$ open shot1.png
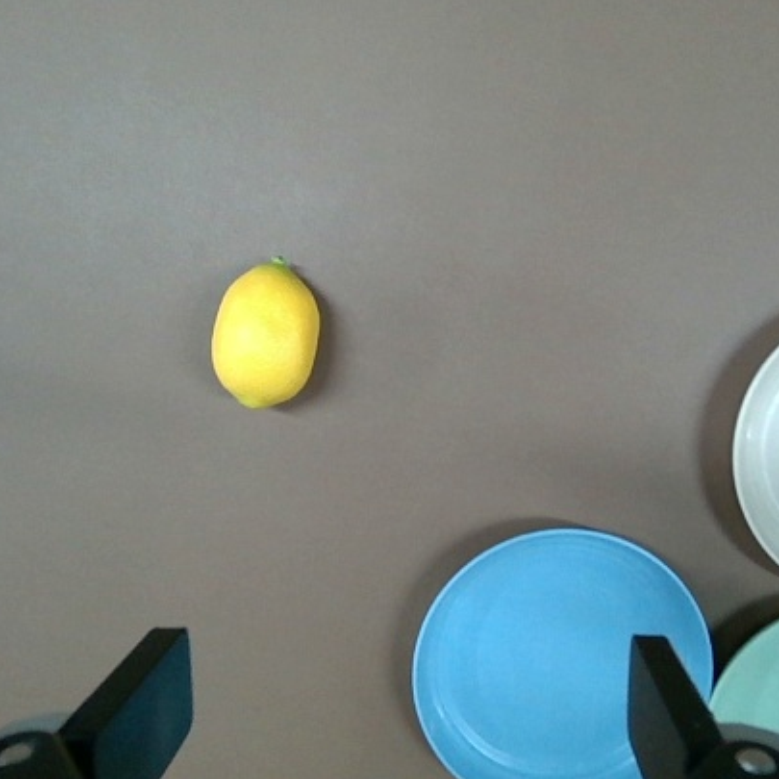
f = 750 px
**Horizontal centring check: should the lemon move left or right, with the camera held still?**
right

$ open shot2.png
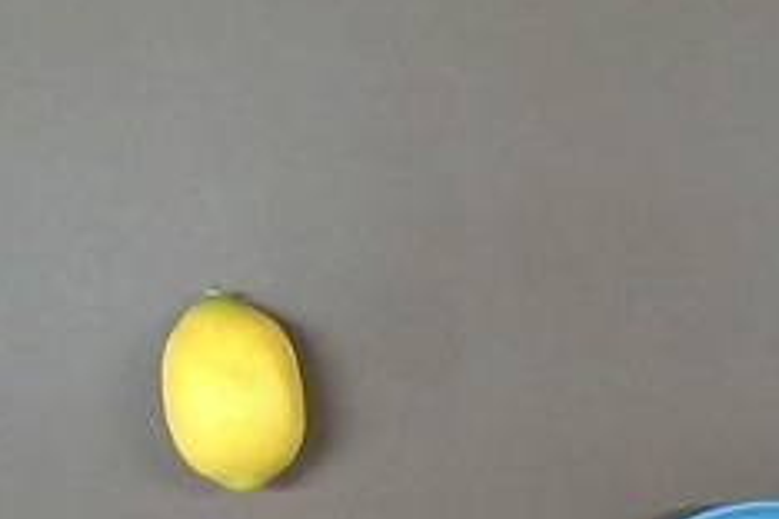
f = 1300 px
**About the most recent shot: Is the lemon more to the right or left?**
left

